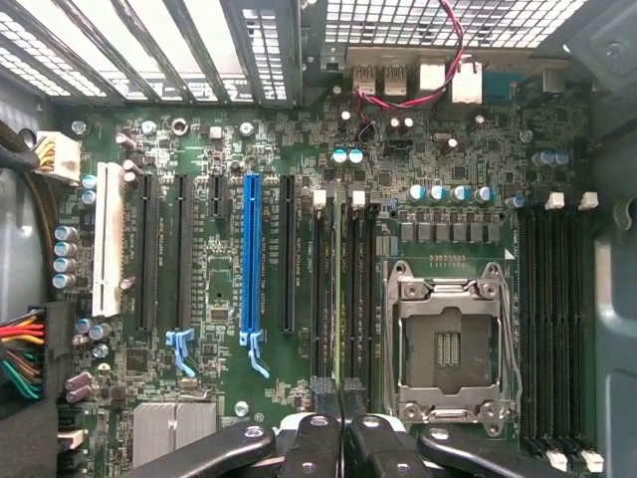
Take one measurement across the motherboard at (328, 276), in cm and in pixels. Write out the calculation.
True size: about 31.9 cm
Endpoints: (58, 291), (590, 262)
Size in the image = sqrt((590 - 58)^2 + (291 - 262)^2) = 533 px
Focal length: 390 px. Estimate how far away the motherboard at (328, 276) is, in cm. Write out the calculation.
Depth = focal length * true size / size in the image = 390 * 31.9 / 533 = 23.3 cm
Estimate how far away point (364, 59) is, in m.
0.214
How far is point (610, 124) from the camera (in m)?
0.223
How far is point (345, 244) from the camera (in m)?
0.231
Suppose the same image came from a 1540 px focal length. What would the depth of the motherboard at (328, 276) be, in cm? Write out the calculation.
Depth = focal length * true size / size in the image = 1540 * 31.9 / 533 = 92.2 cm
